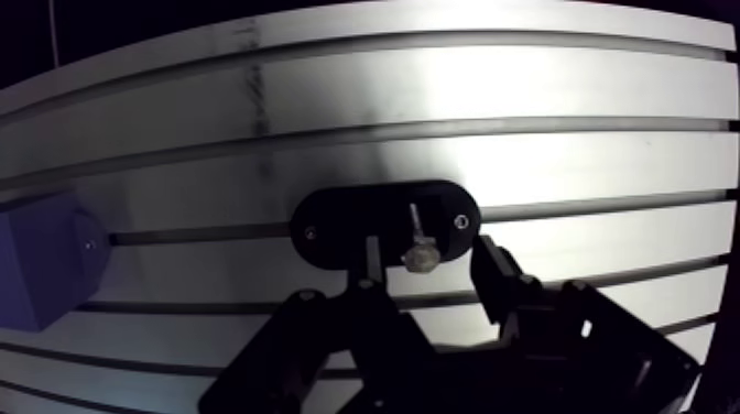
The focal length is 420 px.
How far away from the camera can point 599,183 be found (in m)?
0.222

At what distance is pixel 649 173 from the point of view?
218mm

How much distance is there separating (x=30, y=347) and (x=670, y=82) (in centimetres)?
54.5

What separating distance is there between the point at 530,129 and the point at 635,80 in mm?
80

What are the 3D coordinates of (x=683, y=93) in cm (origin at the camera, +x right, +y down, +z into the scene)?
(21.4, -7.7, 20.5)

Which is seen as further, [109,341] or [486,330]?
[109,341]

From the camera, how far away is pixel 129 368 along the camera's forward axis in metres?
0.279

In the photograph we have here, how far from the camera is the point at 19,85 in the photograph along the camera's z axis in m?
0.231

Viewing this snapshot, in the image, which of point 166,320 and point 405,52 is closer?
point 405,52

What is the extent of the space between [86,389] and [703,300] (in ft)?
1.658

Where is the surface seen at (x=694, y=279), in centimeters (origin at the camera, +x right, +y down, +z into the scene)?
(24.8, 4.9, 23.2)

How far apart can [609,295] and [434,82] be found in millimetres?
179

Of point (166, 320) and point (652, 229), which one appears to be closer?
point (652, 229)

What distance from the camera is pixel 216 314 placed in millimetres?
260

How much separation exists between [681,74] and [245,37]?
0.897ft

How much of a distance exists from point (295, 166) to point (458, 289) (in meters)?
0.118

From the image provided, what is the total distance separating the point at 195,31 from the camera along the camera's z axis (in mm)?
218

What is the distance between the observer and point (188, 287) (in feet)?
0.835

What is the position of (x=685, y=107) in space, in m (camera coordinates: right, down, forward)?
(0.216, -0.068, 0.207)

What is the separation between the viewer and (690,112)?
207 mm

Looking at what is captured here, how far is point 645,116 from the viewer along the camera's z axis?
211 mm
